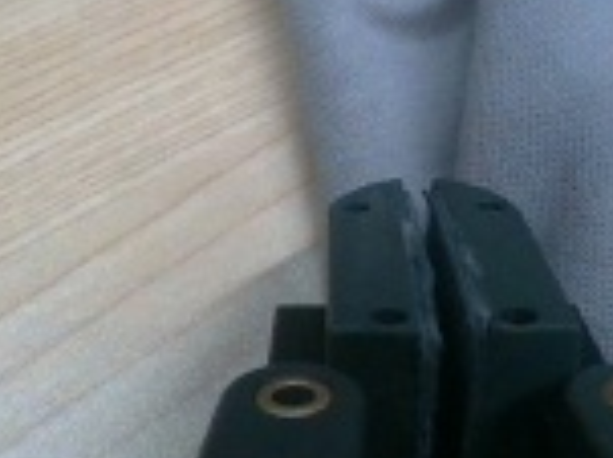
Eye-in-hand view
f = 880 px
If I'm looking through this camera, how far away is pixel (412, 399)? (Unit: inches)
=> 3.0 inches
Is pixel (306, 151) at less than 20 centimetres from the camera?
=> yes
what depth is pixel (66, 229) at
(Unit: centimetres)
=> 12.4 centimetres
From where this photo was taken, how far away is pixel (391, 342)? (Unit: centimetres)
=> 7.6 centimetres
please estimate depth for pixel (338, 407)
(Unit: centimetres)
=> 7.0 centimetres
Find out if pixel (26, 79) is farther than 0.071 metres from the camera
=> yes
